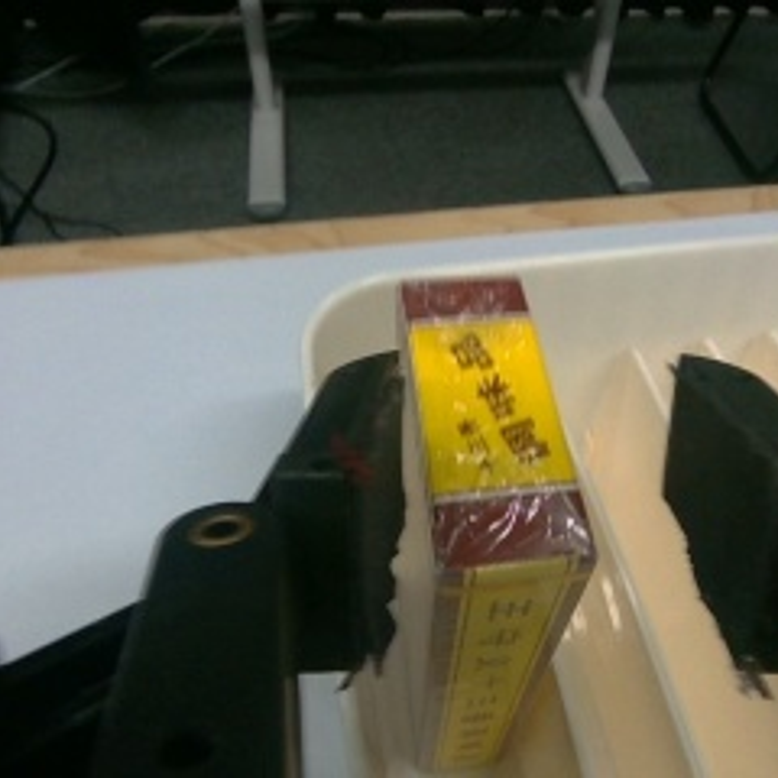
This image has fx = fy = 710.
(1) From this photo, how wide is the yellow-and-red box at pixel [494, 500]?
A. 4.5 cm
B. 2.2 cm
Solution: B.
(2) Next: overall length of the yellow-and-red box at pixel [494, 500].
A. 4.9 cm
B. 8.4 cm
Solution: B.
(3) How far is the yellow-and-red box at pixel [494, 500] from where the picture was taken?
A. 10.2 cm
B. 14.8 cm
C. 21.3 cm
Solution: A.
